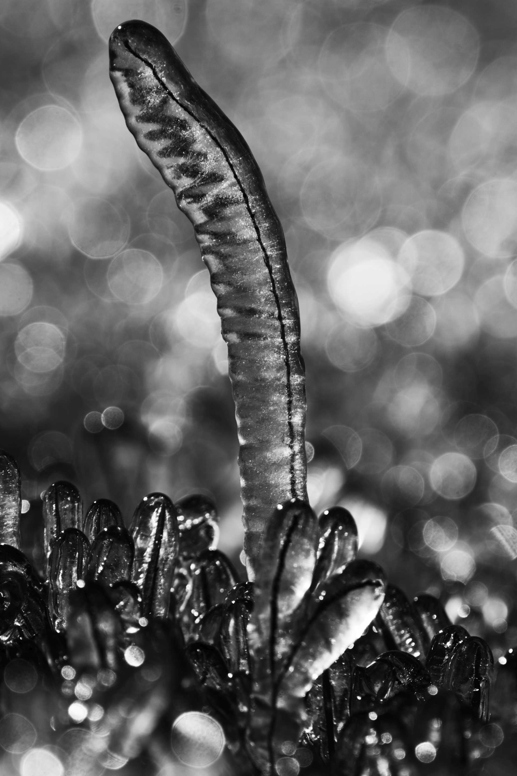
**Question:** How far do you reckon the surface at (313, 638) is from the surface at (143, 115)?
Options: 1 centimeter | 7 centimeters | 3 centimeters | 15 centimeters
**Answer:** 3 centimeters

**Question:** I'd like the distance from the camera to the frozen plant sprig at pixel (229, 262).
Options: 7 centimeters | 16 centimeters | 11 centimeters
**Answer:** 7 centimeters

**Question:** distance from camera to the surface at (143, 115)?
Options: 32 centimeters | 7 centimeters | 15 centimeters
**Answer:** 7 centimeters

